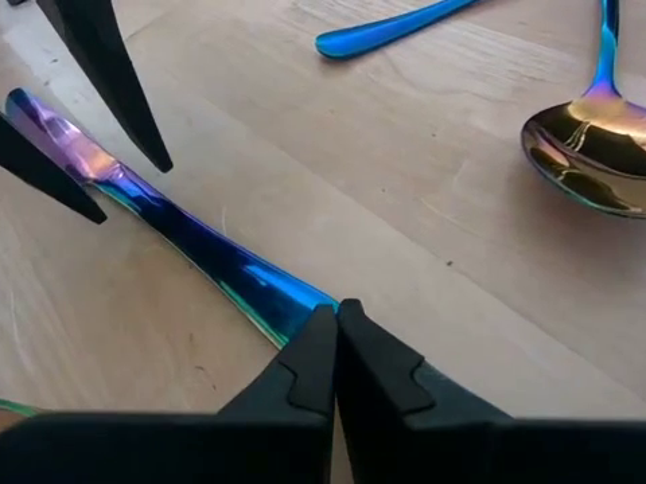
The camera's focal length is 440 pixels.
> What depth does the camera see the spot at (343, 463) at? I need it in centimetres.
9.5 cm
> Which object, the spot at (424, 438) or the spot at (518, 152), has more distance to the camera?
the spot at (518, 152)
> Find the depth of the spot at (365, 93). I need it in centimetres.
16.3 cm
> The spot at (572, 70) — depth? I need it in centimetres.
15.3 cm
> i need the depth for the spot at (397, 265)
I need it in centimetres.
12.1 cm
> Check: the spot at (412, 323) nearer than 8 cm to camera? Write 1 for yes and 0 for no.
0
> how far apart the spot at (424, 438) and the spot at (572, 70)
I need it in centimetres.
14.8 cm
